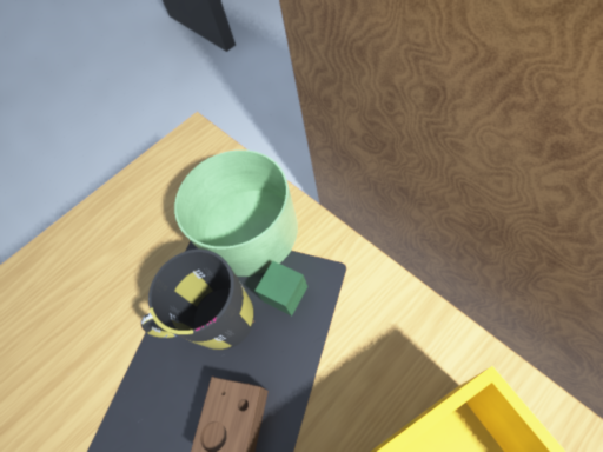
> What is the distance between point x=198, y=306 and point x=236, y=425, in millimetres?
162 mm
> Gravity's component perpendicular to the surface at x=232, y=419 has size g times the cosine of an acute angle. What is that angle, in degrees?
0°
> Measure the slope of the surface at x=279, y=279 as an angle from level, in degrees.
0°
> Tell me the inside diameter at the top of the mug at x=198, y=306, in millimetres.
87 mm
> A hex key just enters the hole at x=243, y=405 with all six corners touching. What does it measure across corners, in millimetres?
12 mm
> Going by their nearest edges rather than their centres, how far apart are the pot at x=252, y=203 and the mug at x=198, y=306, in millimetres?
11 mm
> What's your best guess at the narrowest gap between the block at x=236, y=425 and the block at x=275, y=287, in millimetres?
92 mm
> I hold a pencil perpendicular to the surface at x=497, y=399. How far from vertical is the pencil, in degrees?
90°
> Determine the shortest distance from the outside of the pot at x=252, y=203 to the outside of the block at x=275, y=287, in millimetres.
11 mm
